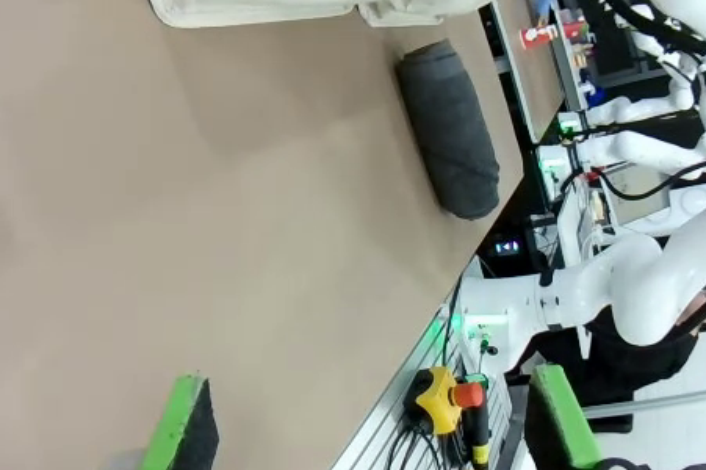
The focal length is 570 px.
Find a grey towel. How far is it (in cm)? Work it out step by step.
Pixel: (450, 126)
Edge pixels: (423, 48), (479, 217)
Apparent span = √((479 − 423)² + (217 − 48)²) = 178 px
Real span ≈ 20.6 cm
Depth = focal length × real span / apparent span = 570 × 20.6 / 178 = 66.0 cm
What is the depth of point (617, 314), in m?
0.922
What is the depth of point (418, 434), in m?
0.820
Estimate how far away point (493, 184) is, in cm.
65.3
